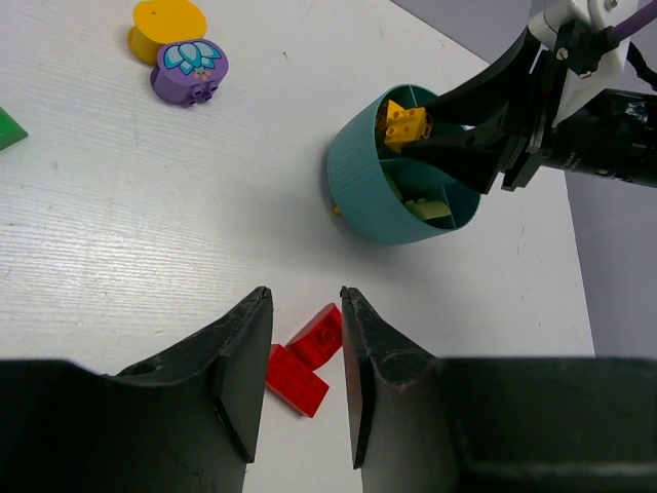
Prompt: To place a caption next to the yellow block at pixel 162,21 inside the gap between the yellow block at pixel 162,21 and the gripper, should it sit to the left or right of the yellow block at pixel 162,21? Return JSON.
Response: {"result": "right"}

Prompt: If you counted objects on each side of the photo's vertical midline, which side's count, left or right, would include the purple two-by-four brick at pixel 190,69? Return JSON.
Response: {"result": "left"}

